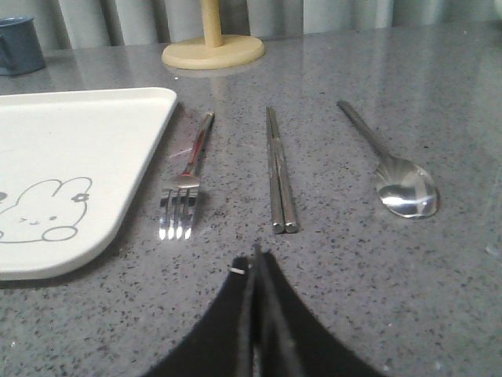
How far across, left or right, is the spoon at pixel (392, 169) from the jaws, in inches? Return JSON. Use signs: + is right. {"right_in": 3.8}
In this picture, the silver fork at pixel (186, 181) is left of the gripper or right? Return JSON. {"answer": "left"}
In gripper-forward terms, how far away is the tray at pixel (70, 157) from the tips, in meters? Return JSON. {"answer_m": 0.203}
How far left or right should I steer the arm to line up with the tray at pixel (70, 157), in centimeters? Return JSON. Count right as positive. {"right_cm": -14.9}
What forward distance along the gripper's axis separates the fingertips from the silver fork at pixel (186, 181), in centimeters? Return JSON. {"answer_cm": 13.2}
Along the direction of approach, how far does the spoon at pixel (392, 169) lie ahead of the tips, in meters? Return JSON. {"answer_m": 0.156}
